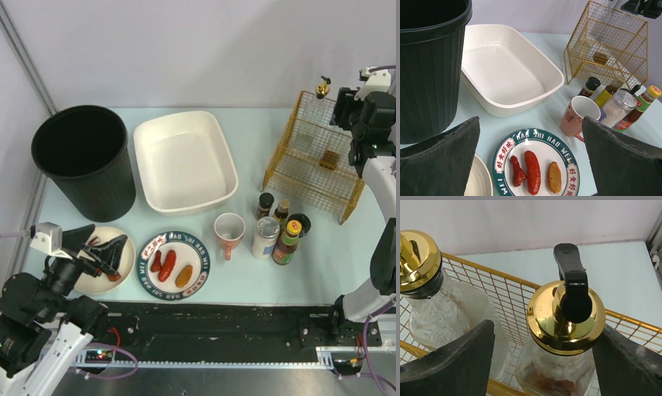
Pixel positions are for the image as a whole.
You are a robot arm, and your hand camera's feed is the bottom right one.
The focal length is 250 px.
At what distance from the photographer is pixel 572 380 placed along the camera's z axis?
0.16 m

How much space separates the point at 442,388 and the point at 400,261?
0.07 m

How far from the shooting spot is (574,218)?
1.458ft

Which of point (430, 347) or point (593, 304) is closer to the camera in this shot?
point (593, 304)

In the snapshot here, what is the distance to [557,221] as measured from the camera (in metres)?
0.45

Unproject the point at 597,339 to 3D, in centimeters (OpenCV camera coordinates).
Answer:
(3.1, 1.9, 11.3)

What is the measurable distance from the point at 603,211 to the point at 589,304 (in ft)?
1.28

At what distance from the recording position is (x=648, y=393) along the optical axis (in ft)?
0.22

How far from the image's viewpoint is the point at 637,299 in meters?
0.44

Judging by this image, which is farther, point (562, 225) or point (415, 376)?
point (562, 225)

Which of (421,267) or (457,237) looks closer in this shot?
(421,267)

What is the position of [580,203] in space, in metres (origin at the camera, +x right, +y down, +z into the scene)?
(0.086, -0.161, 0.415)

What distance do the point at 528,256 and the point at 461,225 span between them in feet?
0.44

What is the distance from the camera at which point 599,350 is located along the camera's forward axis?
12.7 centimetres

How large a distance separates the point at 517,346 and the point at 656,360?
32.1 centimetres

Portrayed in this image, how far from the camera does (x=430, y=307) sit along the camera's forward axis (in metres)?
0.15

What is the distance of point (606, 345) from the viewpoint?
11.2cm
